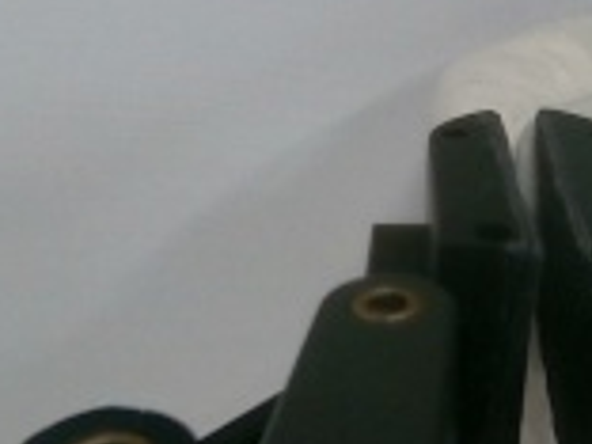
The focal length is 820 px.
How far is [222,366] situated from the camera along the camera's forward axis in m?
0.193

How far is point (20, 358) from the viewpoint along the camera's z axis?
0.190 m

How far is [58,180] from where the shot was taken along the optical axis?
220mm

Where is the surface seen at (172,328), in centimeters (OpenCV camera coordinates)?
(-2.7, 2.5, 19.8)

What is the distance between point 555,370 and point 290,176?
14.7cm

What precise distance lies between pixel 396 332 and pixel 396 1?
0.222 metres

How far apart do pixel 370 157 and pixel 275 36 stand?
54 mm

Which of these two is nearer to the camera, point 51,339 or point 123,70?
point 51,339

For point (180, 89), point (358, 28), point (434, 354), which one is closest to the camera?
point (434, 354)

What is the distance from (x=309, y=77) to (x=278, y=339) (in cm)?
8.9

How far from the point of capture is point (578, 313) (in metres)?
0.083

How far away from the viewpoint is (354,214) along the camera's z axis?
0.223m

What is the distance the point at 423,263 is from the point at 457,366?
21mm

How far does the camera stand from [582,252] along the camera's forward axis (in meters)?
0.084

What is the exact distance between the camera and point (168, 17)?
261 mm

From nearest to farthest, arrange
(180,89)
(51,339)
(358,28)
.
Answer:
(51,339) < (180,89) < (358,28)

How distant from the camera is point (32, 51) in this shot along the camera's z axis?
0.246 meters

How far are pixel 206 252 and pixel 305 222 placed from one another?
0.088 feet

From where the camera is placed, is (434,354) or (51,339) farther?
(51,339)

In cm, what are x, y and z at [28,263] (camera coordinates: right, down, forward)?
(-6.0, 1.0, 20.5)

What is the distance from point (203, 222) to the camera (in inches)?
8.54

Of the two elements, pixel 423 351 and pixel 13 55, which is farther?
pixel 13 55

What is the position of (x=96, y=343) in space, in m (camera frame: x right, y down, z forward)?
(-0.043, 0.027, 0.194)
